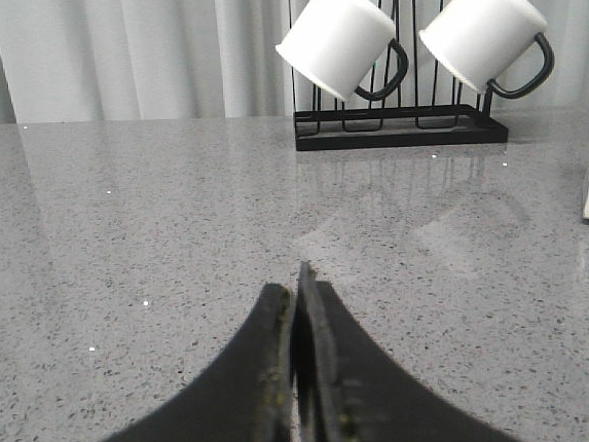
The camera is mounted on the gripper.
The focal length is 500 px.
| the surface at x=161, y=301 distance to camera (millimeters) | 288 |
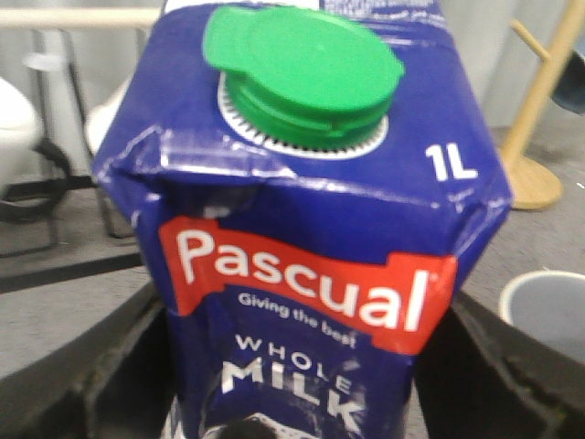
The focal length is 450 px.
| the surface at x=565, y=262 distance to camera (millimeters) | 407 |
